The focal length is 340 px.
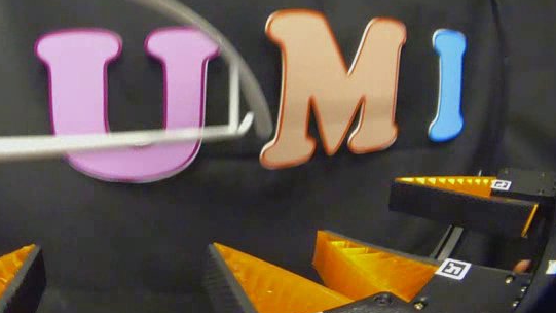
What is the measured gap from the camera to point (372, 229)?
2.176ft

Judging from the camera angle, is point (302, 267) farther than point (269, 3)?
Yes

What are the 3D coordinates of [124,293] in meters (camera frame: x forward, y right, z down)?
(0.541, -0.255, 0.314)

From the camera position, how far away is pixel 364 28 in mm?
570

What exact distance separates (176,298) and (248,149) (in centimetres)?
37.3

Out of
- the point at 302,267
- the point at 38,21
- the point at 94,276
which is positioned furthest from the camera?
the point at 302,267

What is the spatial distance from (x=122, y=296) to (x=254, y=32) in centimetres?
58.6

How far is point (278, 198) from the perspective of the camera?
61.1 cm

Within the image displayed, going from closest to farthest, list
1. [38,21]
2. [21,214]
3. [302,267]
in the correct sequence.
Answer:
1. [38,21]
2. [21,214]
3. [302,267]

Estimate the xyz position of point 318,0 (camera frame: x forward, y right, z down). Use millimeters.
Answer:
(513, 93, -287)

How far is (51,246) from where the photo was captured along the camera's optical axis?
452 mm

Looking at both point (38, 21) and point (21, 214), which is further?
point (21, 214)

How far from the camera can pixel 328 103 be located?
548 mm

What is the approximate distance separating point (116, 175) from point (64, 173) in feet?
0.281

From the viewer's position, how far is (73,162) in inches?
17.16

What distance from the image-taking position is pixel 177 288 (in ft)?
1.974

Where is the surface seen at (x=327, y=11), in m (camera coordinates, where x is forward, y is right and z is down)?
(0.525, 0.107, -0.267)

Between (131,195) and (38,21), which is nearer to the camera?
(38,21)

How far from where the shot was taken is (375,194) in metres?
0.655

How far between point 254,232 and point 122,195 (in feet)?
0.855

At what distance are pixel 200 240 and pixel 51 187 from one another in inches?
11.25

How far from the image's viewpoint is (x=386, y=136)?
2.120 feet

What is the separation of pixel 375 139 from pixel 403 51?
0.211m
